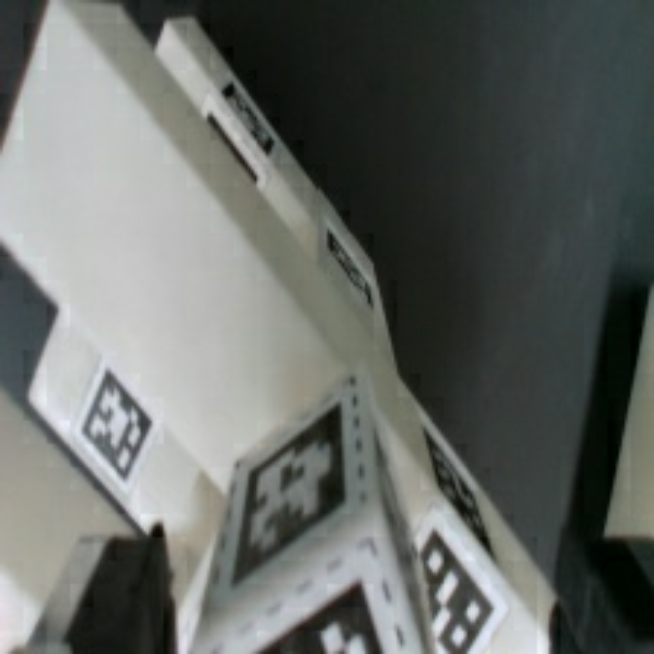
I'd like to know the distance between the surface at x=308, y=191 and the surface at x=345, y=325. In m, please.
0.064 meters.
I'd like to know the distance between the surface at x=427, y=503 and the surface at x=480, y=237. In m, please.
0.109 meters.
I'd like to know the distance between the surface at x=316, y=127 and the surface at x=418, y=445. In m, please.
0.100 meters.
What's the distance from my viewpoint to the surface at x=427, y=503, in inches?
4.1 inches.
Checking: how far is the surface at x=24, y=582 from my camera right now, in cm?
12.0 centimeters.
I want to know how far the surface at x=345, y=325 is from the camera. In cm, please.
11.5 centimeters.
